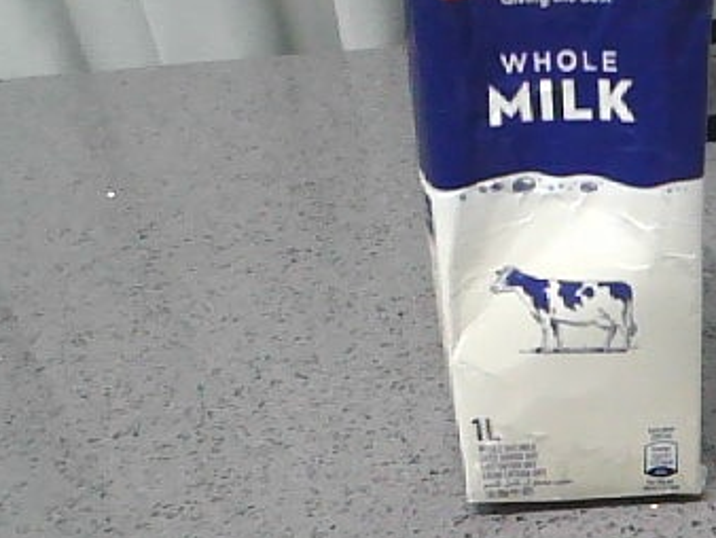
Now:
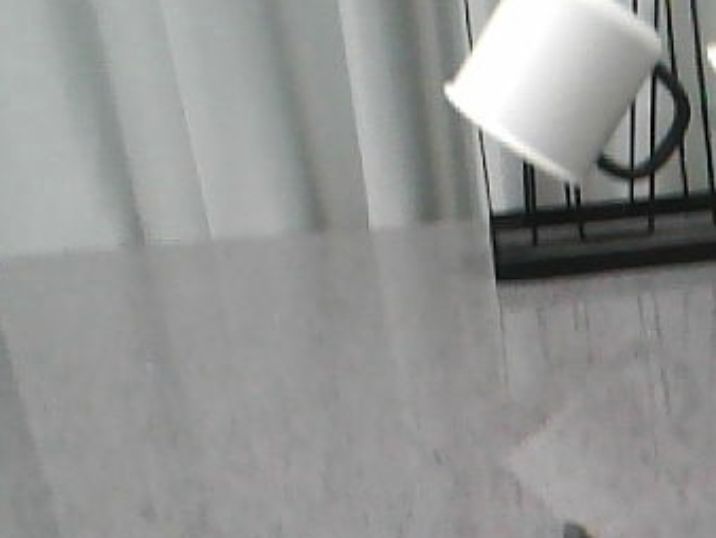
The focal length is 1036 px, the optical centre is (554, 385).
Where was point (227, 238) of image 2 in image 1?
[182, 65]
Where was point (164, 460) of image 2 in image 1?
[136, 468]
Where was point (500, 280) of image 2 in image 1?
hidden
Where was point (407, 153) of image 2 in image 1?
out of view
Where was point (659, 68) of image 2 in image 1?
out of view
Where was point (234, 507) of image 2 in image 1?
out of view
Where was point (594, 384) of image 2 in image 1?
hidden
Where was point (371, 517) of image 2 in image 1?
out of view
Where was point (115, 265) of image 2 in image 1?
[58, 109]
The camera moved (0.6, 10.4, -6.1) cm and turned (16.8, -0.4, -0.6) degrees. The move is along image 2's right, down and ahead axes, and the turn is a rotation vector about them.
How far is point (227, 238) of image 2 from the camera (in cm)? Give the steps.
Same point in image 1: (182, 65)
Lens distortion: small
Corrected for the turn = (182, 65) rotated by (-16.8, 0.4, 0.6) degrees = (208, 375)
Shift in y = 375 − 238 = 137 px
Pixels from centre = 375 − 385 = -10 px
Depth = (focal length × move down − pixels from centre × move ahead) / shift = (1036 × 10.4 − (-10) × (-6.1)) / 137 = (10774.4 − 61) / 137 = 10713.4 / 137 = 78.2 cm
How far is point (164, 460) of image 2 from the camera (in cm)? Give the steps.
Same point in image 1: (136, 468)
Lens distortion: small
Corrected for the turn = (136, 468) rotated by (-16.8, 0.4, 0.6) degrees = (113, 785)
Shift in y = 785 − 460 = 325 px
Pixels from centre = 785 − 385 = 400 px
Depth = (focal length × move down − pixels from centre × move ahead) / shift = (1036 × 10.4 − 400 × (-6.1)) / 325 = (10774.4 − (-2440)) / 325 = 13214.4 / 325 = 40.7 cm
